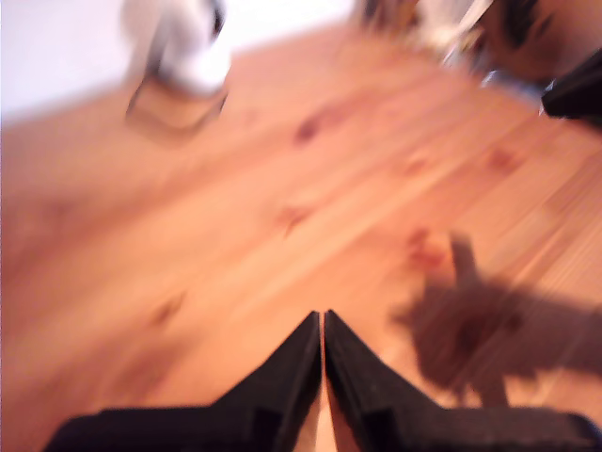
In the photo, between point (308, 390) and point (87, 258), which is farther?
point (87, 258)

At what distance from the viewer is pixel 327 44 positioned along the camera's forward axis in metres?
0.69

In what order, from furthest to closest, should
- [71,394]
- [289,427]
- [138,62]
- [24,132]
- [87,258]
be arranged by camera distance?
[138,62] > [24,132] > [87,258] > [71,394] > [289,427]

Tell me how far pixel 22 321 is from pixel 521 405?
0.37 meters

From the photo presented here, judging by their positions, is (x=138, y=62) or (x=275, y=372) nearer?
(x=275, y=372)

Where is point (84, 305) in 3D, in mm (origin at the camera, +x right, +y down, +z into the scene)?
(-177, 55, 333)

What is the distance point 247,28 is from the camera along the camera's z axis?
25.52 inches

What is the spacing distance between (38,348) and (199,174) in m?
0.22

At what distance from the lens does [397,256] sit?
39.3 centimetres

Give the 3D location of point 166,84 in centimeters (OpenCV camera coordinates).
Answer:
(-19.1, -19.9, 56.4)

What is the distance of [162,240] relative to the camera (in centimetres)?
38.3

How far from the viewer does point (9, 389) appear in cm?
28.5

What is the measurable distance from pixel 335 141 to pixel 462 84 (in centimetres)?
25.6

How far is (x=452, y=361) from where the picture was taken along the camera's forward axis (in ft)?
1.07

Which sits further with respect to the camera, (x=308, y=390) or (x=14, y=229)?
(x=14, y=229)

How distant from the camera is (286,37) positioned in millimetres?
695

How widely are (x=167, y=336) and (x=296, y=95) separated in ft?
1.23

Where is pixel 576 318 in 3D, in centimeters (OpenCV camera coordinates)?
(22.3, 7.1, 36.1)

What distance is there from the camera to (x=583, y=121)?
58.6cm

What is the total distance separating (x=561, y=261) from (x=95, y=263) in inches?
16.55

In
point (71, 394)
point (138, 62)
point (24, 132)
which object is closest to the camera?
point (71, 394)

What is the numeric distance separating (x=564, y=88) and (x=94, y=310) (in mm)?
345

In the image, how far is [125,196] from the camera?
417mm
